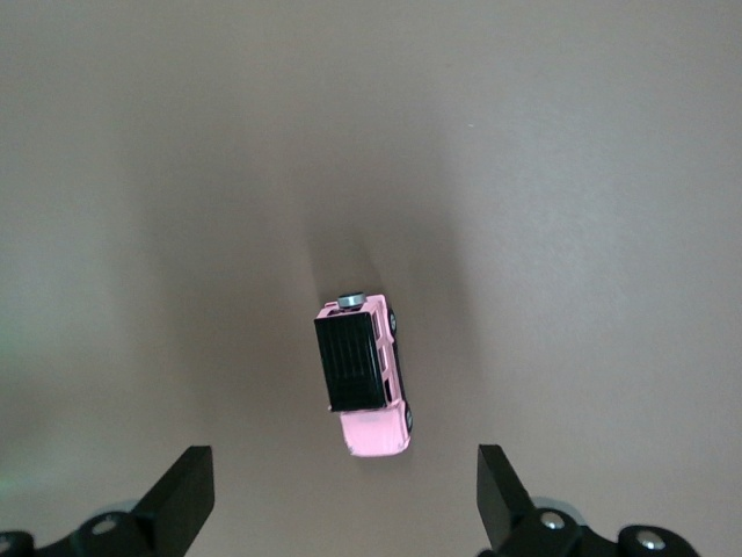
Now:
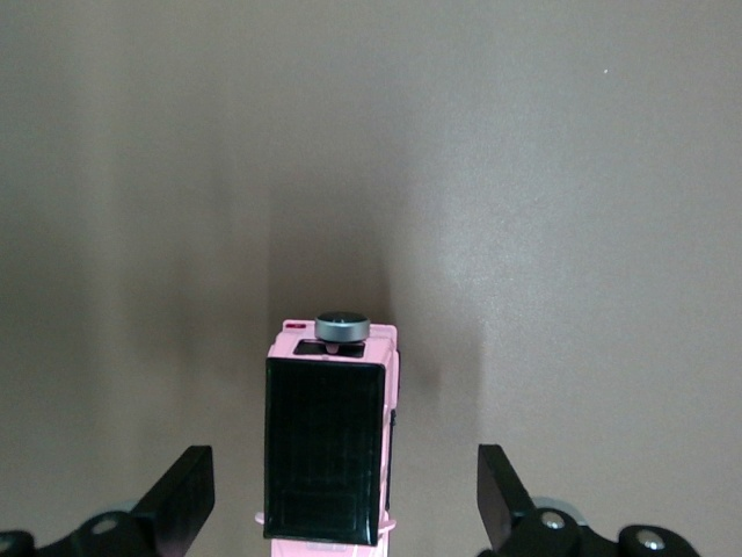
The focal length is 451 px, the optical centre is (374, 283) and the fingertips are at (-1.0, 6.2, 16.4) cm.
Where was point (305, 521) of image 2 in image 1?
[350, 398]
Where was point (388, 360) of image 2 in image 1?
[375, 310]
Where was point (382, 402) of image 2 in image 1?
[373, 330]
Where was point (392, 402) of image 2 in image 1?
[386, 334]
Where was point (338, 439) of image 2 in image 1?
[354, 353]
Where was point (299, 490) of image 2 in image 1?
[342, 382]
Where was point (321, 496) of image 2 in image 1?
[353, 383]
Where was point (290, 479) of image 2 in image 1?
[337, 378]
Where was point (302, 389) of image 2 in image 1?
[332, 332]
